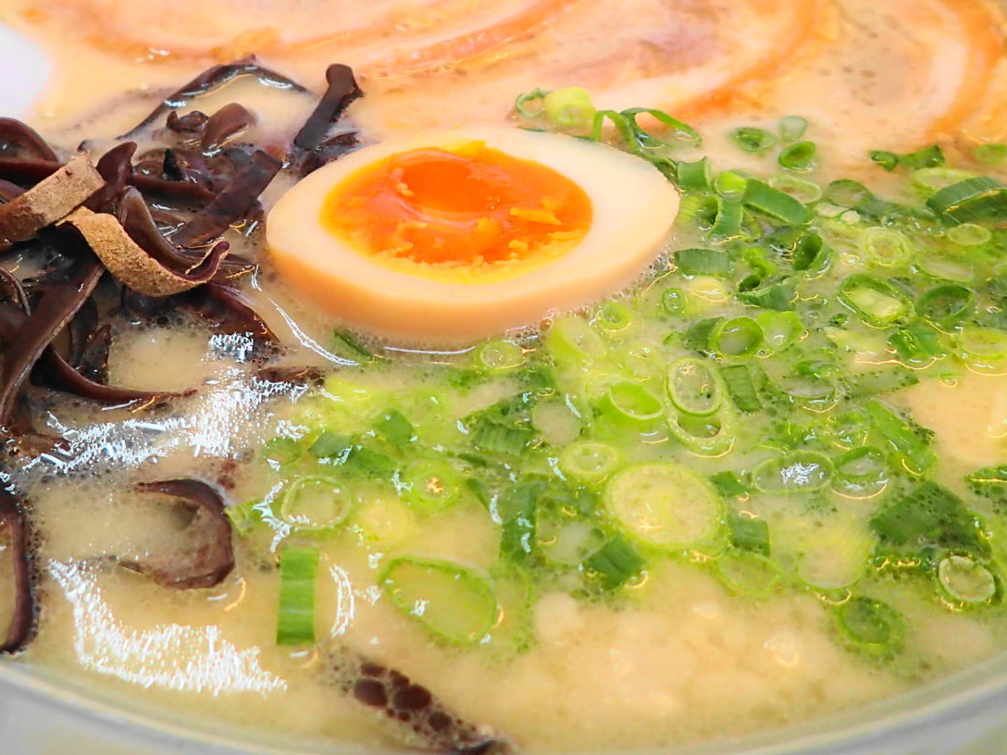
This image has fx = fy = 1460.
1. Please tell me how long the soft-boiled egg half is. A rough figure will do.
I'd put the soft-boiled egg half at 0.05 m.
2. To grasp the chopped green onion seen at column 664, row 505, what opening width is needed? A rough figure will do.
roughly 0.01 m
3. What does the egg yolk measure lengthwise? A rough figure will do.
It measures roughly 0.03 m.
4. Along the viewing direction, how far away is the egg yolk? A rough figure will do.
0.19 m or so.
